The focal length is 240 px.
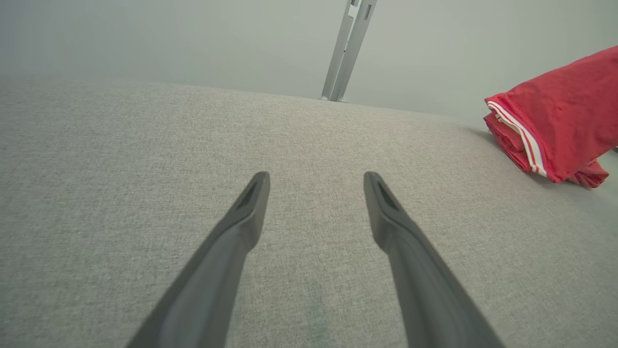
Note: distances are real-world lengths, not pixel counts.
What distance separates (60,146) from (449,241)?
33.0 cm

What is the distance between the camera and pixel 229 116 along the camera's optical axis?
0.266m

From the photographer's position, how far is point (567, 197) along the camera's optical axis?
321 mm

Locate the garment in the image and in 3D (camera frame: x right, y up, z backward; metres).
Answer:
[555,120], at (0.376, 0.068, -0.341)

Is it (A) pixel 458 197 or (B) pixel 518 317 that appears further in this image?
(A) pixel 458 197

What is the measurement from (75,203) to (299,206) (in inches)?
5.96

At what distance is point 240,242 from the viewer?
0.242 feet

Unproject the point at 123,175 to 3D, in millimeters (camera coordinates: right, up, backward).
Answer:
(-139, -7, -171)

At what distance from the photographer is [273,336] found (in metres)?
0.121

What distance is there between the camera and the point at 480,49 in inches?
28.88

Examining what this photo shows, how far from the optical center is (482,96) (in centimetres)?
85.6

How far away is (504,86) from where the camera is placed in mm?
843

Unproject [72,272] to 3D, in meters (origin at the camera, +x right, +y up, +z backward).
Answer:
(-0.127, -0.058, -0.118)

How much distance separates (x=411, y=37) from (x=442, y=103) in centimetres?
29.0

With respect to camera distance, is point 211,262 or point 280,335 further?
point 280,335

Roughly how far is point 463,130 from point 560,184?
164 millimetres

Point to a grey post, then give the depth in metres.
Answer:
(347, 48), 0.650 metres

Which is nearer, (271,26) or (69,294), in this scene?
(69,294)

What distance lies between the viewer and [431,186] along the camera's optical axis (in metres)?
0.248
